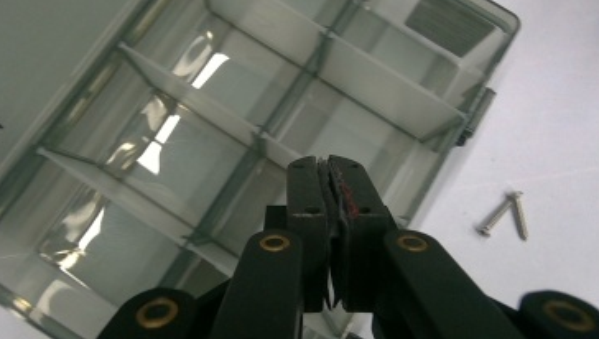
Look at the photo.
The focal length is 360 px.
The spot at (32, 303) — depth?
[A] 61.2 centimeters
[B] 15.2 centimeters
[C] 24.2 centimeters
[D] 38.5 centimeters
[B]

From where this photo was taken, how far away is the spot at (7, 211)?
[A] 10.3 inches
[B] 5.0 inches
[B]

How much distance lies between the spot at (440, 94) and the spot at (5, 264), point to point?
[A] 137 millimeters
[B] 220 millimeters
[B]

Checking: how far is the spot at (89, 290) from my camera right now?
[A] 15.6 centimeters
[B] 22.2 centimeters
[A]

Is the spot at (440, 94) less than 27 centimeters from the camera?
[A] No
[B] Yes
[B]

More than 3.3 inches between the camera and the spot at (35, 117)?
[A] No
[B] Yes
[B]

